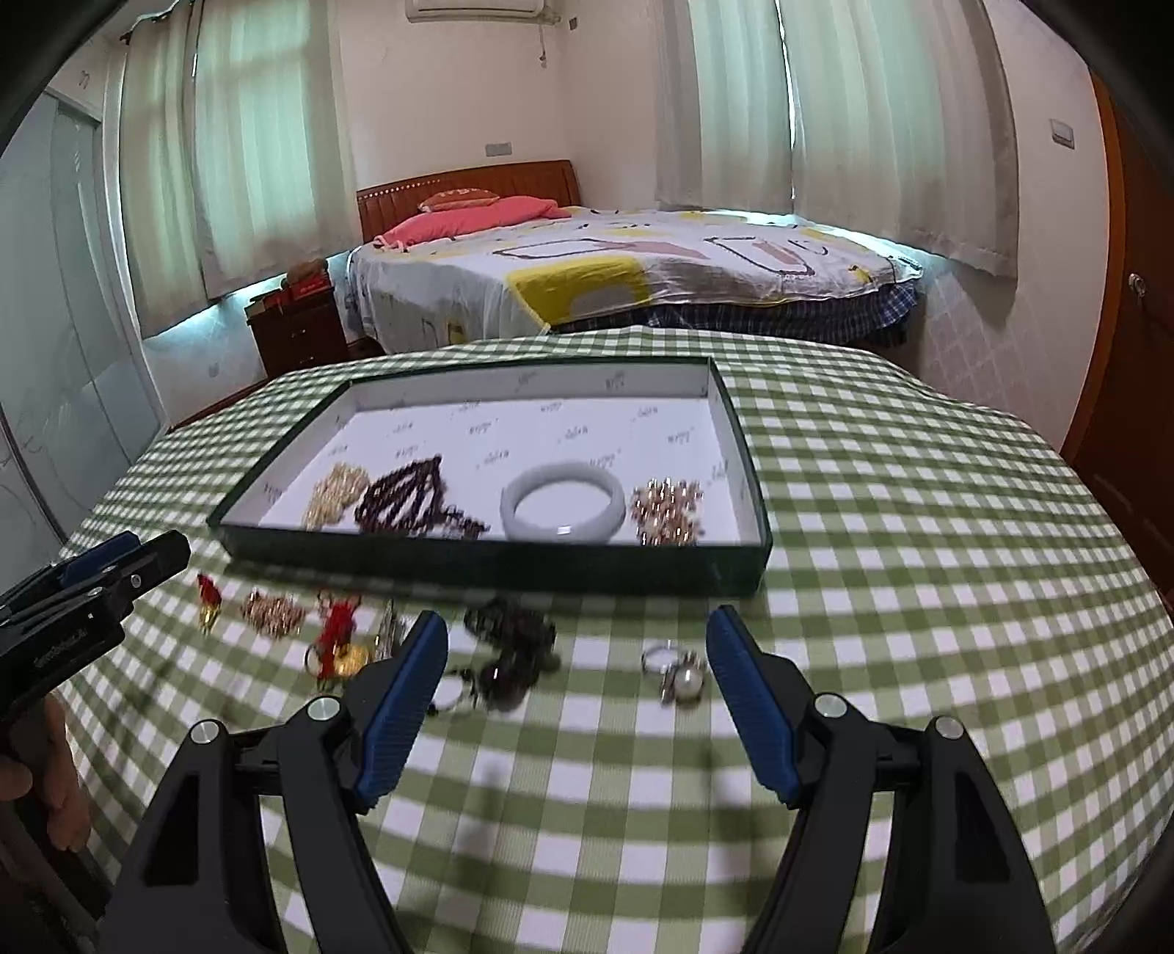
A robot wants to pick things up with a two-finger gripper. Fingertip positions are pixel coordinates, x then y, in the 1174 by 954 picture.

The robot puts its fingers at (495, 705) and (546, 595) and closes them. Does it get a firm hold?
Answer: No

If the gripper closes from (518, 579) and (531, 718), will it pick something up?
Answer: No

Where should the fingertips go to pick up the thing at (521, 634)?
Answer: [[465, 646], [583, 644]]

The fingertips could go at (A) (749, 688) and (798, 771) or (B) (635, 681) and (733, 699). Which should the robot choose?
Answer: B

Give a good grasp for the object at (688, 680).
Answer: [[645, 683], [726, 685]]

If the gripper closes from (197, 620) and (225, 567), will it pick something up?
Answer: No

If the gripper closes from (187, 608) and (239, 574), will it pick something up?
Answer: No

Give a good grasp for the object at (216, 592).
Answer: [[191, 588], [236, 600]]

